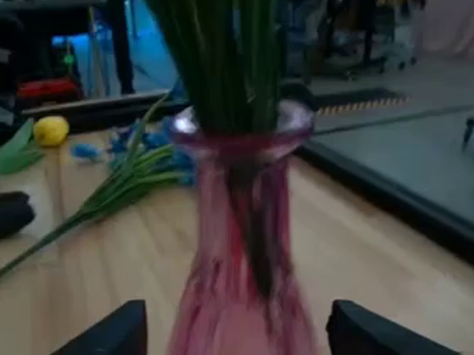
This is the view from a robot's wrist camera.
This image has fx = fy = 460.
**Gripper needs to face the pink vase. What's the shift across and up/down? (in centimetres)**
Right 0.2 centimeters and down 0.9 centimeters.

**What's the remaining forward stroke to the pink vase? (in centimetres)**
1.3 centimeters.

